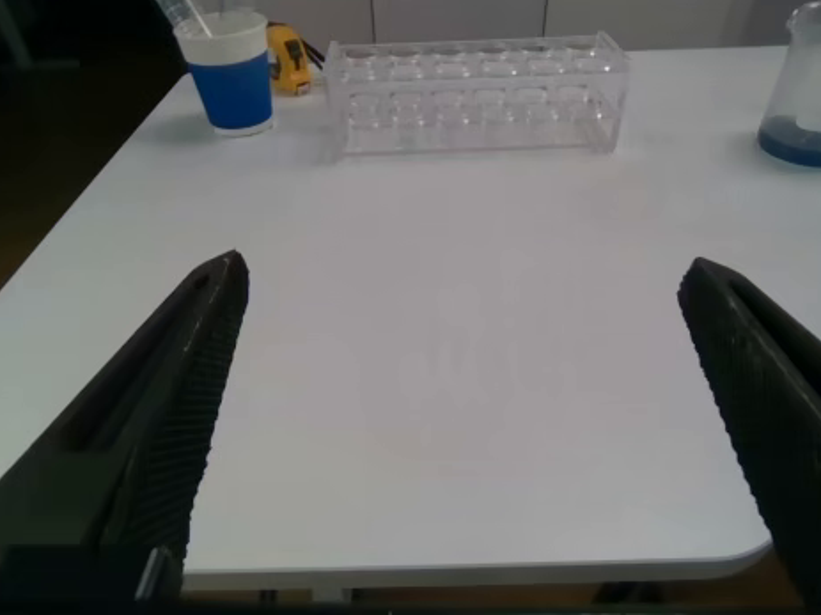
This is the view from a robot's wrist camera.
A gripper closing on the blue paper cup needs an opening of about 63 mm.
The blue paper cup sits 474 mm from the camera.
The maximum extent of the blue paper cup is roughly 101 mm.
